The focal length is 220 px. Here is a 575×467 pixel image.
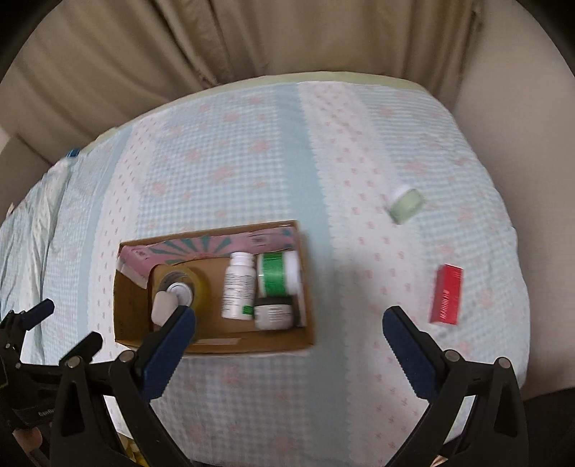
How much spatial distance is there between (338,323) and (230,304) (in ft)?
0.512

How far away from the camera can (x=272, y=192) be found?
0.378m

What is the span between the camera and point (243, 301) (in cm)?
28.7

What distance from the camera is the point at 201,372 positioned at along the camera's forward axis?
0.946ft

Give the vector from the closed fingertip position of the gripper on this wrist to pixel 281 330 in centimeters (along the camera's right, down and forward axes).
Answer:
(-0.8, 8.0, 15.6)

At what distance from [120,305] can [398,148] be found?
591mm

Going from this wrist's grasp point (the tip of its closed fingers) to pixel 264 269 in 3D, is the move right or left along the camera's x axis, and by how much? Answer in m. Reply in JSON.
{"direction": "left", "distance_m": 0.029}

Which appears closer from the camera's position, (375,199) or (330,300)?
(330,300)

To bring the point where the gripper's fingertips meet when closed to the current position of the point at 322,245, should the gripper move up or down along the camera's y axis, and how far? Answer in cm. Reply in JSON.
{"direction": "up", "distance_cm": 3.5}

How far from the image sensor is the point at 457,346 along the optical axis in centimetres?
25.1

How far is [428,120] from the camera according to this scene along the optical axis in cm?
41.3

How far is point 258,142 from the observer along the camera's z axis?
1.380 feet

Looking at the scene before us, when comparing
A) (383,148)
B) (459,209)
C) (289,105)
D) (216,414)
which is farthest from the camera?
(289,105)

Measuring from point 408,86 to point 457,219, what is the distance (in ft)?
1.507

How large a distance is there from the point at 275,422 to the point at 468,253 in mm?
435

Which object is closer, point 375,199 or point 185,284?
point 185,284

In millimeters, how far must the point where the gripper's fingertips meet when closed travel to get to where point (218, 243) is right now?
196

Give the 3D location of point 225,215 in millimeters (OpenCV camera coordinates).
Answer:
(-105, -51, 373)

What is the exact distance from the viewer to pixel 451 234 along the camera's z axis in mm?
320

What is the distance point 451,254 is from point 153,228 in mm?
561

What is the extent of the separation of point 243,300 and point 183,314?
0.195 meters

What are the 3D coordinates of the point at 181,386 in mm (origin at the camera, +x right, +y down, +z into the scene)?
(-174, 236, 281)

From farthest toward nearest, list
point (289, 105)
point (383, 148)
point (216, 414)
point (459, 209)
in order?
point (289, 105), point (383, 148), point (459, 209), point (216, 414)

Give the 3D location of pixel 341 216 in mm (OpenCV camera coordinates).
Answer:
(91, -47, 354)

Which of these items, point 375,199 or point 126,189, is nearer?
point 375,199

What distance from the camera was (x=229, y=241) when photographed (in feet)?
0.958

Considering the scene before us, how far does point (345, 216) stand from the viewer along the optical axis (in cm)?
35.2
